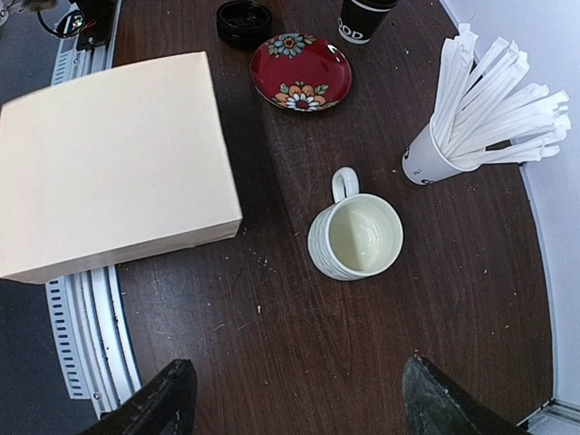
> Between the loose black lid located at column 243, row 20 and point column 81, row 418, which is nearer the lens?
point column 81, row 418
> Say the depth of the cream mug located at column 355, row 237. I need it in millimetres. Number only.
406
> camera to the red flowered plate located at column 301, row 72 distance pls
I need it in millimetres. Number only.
445
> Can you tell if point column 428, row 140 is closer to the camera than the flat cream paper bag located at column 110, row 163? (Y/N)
N
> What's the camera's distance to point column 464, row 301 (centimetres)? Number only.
41.4
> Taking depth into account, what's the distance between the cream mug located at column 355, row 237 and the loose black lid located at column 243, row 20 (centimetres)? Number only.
38.5
